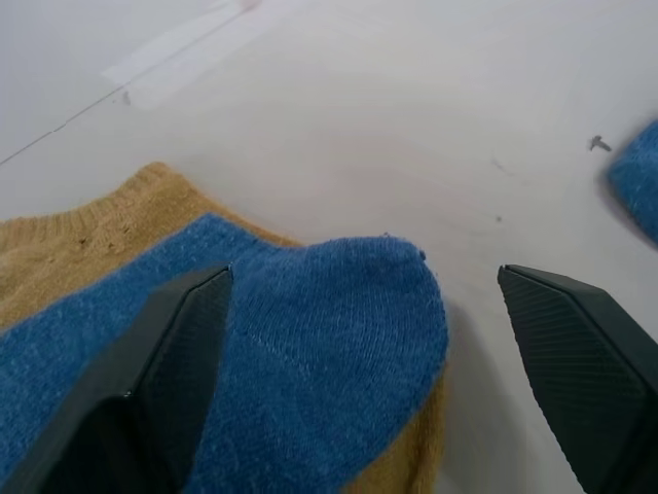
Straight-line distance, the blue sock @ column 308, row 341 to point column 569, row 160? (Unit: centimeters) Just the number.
10.5
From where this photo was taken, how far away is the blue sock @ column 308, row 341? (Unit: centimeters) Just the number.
10.2
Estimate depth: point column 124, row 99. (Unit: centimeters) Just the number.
18.2
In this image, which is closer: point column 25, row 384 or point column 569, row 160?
point column 25, row 384
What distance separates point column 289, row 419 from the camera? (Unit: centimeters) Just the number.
9.1
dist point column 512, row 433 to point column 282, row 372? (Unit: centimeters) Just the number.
5.6
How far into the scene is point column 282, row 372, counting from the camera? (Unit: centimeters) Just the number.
9.8
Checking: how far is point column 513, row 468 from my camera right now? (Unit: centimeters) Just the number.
8.9
